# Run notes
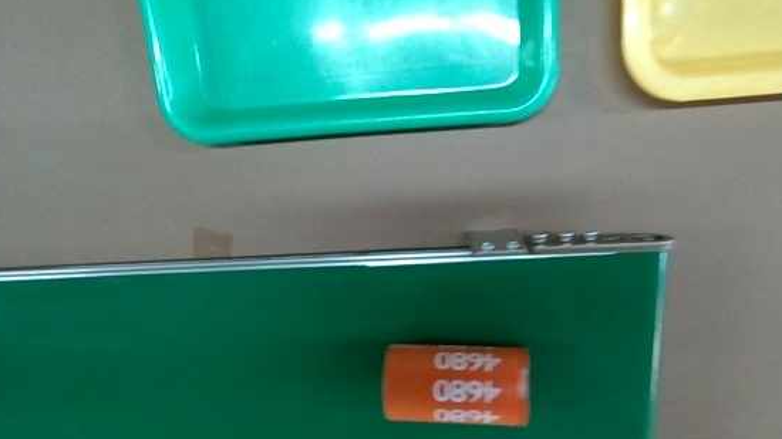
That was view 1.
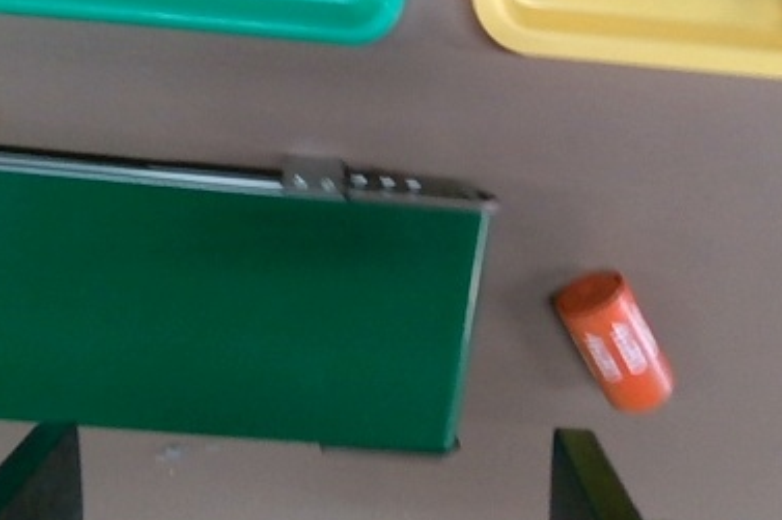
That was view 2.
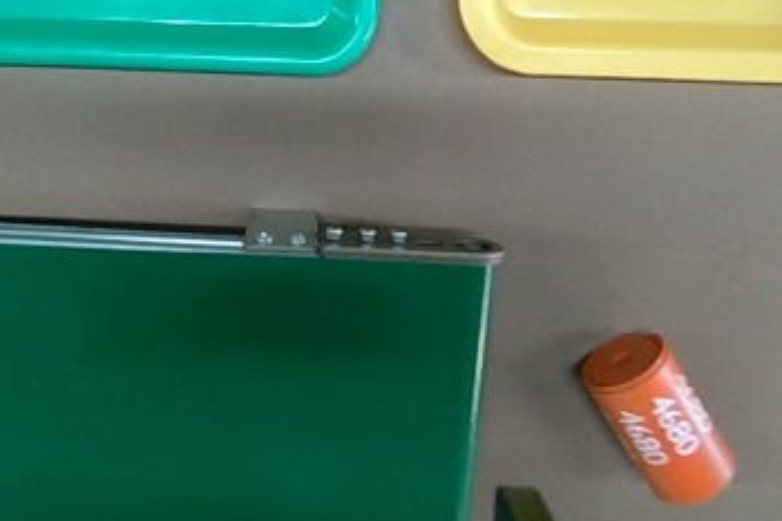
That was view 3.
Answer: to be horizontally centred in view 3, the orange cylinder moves left.
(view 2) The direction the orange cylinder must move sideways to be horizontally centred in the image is left.
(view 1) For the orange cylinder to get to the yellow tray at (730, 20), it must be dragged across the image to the right.
